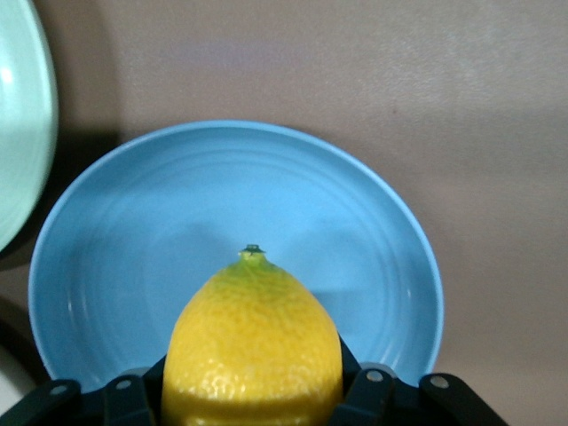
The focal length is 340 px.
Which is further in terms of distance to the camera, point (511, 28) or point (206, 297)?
point (511, 28)

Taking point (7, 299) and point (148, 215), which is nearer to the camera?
point (148, 215)

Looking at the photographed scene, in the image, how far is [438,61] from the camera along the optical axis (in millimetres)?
154

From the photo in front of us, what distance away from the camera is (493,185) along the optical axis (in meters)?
0.170

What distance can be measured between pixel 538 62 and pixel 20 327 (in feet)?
0.985

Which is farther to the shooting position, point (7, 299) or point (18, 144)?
point (7, 299)

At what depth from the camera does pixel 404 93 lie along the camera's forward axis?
158mm

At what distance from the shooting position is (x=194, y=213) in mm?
169

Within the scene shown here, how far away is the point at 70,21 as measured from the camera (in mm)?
152

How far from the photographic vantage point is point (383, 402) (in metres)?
0.095

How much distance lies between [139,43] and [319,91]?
0.275 ft

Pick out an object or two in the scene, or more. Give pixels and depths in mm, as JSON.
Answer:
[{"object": "lemon", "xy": [253, 346], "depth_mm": 100}, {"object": "blue plate", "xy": [355, 223], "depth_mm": 164}]

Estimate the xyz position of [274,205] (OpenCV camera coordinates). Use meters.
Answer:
(-0.006, -0.004, 0.166)

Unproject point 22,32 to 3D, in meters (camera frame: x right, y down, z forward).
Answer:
(-0.103, -0.071, 0.133)

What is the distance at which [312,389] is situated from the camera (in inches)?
3.92

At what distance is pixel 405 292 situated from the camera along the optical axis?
17.0cm

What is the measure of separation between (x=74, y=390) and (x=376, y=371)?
96 mm

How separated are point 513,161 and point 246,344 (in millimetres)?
153
